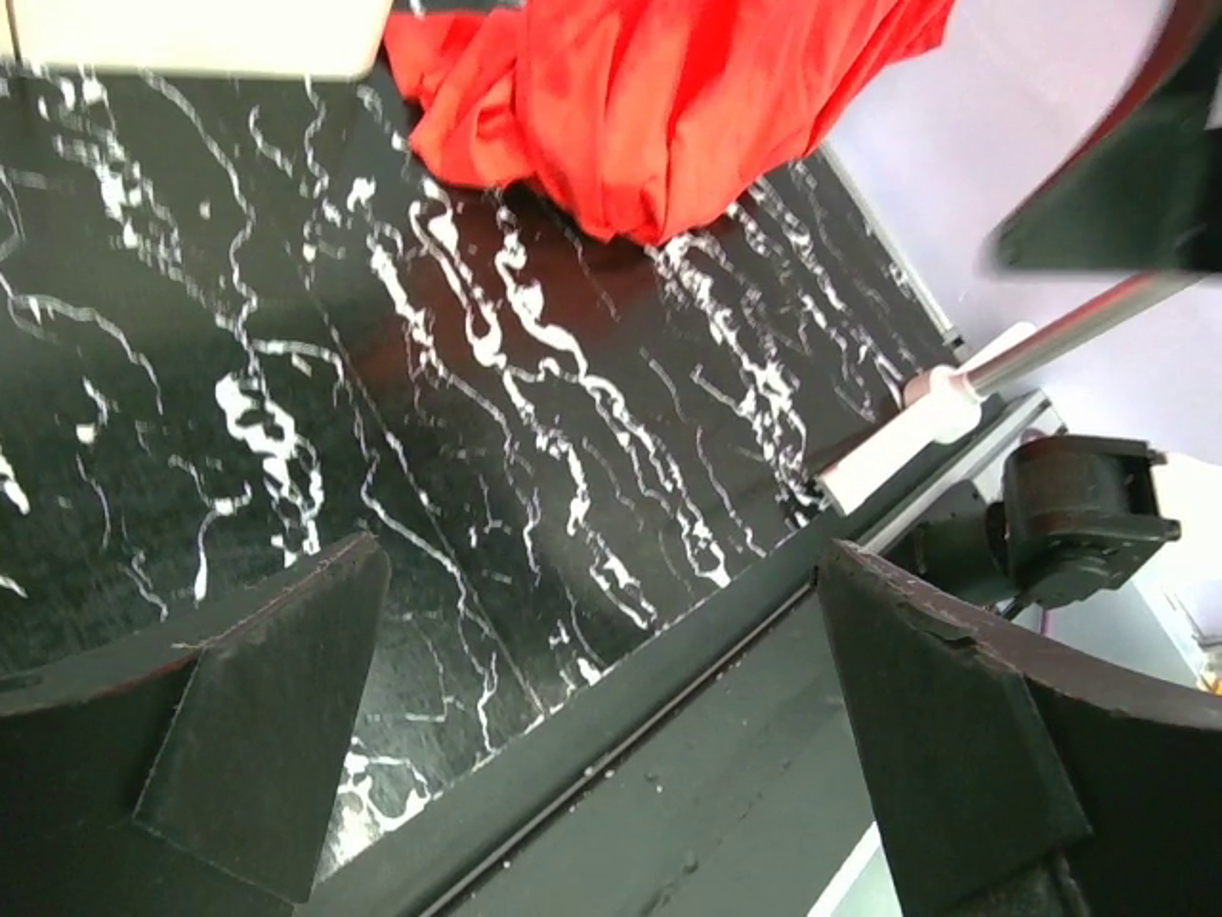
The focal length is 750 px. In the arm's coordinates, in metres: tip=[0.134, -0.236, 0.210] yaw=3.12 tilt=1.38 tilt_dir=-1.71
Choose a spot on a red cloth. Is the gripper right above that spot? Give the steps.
Red cloth: at (642, 109)
Spot straight below the gripper: (360, 707)
Offset right in the image ≈ 0.089 m
Offset up in the image ≈ 0.335 m
Image right, in the arm's axes = (cos(yaw), sin(yaw)) = (cos(3.12), sin(3.12)) = (-1.000, 0.022)
Image up, in the arm's axes = (-sin(yaw), cos(yaw)) = (-0.022, -1.000)
Move = offset right * image right + offset up * image up = 0.089 * (-1.000, 0.022) + 0.335 * (-0.022, -1.000) = (-0.096, -0.333) m
Target = tip + move = (0.134, -0.236) + (-0.096, -0.333) = (0.038, -0.569) m
Length of the move = sqrt((-0.096)^2 + (-0.333)^2) = 0.347 m
Lined up (within 0.02 m)? 0.347 >= 0.02, so no
